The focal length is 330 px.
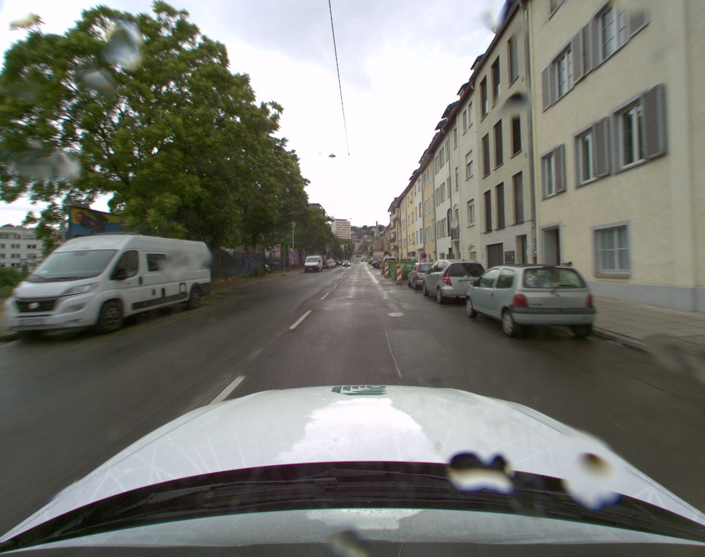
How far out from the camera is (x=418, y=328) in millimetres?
7649

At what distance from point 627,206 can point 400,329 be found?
301 inches

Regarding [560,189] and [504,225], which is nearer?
[560,189]

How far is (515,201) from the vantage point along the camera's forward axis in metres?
15.8

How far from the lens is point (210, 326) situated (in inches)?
332

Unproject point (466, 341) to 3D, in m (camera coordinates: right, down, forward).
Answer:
(2.17, 1.18, 6.42)

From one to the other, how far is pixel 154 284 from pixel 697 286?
13759 millimetres

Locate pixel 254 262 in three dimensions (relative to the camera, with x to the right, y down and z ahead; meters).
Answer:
(-9.63, -1.59, 32.67)

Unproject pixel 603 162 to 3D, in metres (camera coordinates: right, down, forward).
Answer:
(7.72, -3.54, 9.98)

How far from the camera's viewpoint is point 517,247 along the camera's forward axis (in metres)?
15.6

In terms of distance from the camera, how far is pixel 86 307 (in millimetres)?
7404

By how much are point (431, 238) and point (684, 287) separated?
2864 cm

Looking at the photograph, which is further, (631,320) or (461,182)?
(461,182)

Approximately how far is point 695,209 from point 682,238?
0.69m

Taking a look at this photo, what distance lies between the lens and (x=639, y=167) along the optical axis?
8849 mm

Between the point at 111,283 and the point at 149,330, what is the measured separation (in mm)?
1456

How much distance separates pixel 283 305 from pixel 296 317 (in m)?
2.92

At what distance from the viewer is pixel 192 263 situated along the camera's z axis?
39.1ft

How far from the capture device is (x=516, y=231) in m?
15.5

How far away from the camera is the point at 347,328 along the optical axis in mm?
7701

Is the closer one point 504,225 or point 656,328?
point 656,328

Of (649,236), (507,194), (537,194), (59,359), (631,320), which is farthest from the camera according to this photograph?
(507,194)

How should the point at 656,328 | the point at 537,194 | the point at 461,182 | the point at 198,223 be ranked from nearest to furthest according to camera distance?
the point at 656,328 < the point at 537,194 < the point at 198,223 < the point at 461,182
